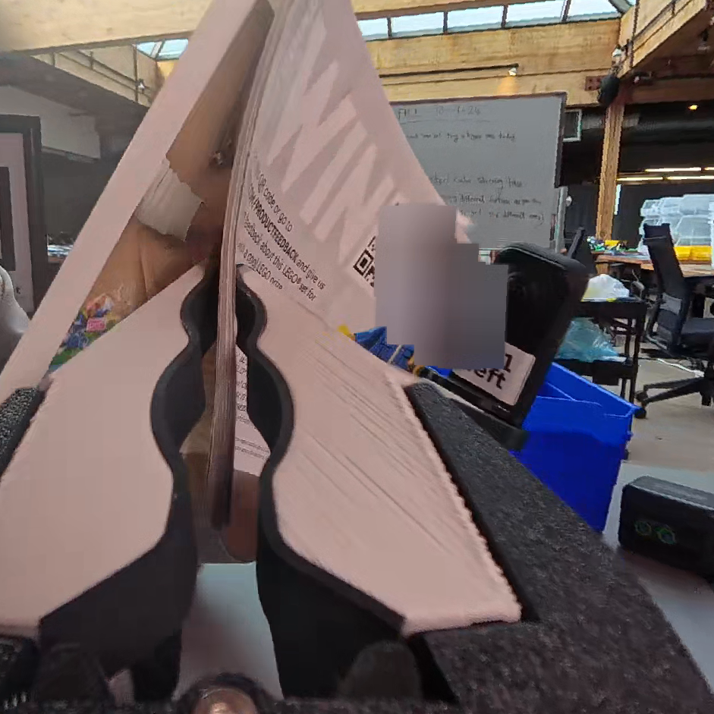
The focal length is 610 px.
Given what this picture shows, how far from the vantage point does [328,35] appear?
0.136 meters

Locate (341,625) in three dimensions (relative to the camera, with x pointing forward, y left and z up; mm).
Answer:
(71, 3, -30)

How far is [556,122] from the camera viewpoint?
2512 mm

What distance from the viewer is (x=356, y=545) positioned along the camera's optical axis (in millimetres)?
74

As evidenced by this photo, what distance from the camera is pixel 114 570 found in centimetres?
6.5

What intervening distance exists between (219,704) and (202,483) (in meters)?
0.099

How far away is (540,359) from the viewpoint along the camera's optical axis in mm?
337

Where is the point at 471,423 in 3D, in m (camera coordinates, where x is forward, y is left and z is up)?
(0.095, -0.015, -0.009)

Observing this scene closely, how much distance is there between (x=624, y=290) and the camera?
295.7 centimetres

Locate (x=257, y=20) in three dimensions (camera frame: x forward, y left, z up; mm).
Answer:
(119, 21, 68)

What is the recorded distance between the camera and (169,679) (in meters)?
0.378

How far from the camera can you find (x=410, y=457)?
87mm

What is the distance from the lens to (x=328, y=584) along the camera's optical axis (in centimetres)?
6.9
